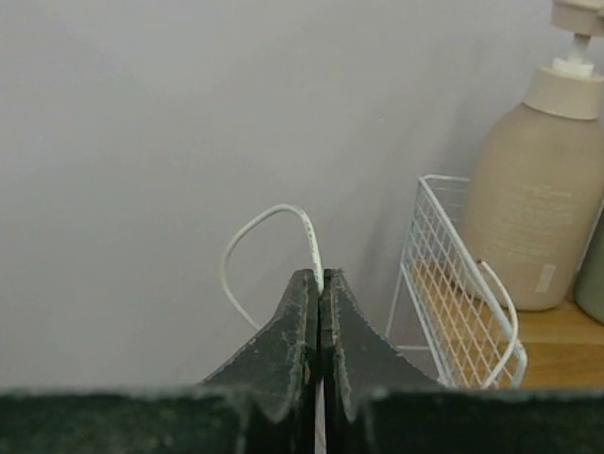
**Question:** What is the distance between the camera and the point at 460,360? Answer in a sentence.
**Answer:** I'd say 0.338 m.

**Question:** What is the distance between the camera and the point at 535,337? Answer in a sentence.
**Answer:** I'd say 0.367 m.

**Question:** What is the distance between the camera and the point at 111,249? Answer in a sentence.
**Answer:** I'd say 0.496 m.

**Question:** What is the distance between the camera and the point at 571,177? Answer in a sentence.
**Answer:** I'd say 0.342 m.

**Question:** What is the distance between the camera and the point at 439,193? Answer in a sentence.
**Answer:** I'd say 0.440 m.

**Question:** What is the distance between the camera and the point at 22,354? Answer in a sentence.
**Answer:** I'd say 0.544 m.

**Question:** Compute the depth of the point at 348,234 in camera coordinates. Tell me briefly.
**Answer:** Maybe 0.504 m.

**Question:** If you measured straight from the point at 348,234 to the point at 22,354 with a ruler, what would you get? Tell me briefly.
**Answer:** Somewhere around 0.329 m.

